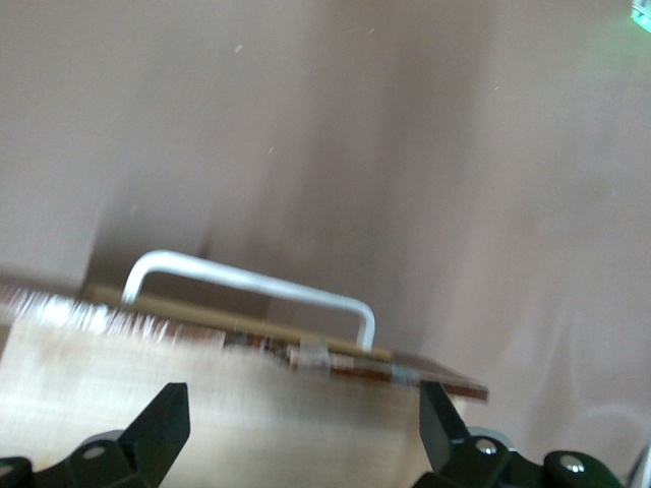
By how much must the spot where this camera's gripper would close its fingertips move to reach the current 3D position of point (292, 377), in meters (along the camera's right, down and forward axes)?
(-0.017, 0.035, 0.133)

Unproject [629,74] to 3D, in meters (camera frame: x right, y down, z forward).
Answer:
(0.418, -0.242, 0.545)

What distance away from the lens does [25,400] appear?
24.5 centimetres

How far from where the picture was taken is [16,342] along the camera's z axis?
0.25 meters

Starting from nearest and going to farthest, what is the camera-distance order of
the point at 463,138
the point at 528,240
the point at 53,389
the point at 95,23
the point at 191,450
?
the point at 53,389
the point at 191,450
the point at 95,23
the point at 463,138
the point at 528,240

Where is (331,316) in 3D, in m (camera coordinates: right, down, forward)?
(0.003, 0.076, 0.438)

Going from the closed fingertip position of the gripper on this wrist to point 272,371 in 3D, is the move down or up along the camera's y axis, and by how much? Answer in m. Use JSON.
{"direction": "down", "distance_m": 0.029}

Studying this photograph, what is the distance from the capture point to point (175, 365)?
272 mm

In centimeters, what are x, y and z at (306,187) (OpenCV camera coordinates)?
(-2.3, -6.5, 42.2)

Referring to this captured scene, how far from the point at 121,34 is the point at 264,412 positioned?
1.180 ft

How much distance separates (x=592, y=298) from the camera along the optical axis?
546 millimetres

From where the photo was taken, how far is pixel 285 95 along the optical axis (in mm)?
410

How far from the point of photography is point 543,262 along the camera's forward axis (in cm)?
51.8

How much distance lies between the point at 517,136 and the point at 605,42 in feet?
0.65

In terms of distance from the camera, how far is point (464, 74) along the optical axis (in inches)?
18.48

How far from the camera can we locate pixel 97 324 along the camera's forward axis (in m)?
0.23

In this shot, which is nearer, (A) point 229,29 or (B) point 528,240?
(A) point 229,29

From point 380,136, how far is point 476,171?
132 millimetres

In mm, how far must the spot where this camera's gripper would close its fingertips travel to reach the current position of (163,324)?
109

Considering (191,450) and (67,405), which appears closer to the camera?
(67,405)

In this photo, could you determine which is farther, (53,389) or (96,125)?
(96,125)

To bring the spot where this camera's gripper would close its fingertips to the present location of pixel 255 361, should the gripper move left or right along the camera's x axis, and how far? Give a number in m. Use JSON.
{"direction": "left", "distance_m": 0.043}

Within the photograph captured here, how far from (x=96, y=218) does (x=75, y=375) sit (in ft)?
0.55

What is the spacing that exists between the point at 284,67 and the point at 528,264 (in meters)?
0.39

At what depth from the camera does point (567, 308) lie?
0.53 meters

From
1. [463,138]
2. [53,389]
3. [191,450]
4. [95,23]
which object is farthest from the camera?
[463,138]

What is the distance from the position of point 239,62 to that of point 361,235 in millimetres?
219
